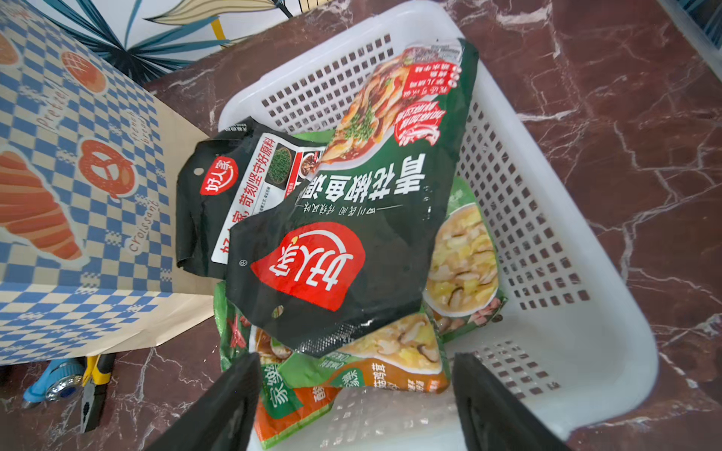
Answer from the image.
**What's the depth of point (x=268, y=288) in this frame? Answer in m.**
roughly 0.187 m

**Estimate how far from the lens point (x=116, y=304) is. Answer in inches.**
roughly 8.5 in

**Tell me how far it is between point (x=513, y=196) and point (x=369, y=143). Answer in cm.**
roughly 12.6 cm

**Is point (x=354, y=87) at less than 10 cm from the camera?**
no

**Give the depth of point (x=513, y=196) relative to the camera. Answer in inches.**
roughly 8.1 in

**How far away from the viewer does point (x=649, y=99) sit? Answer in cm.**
roughly 27.0 cm

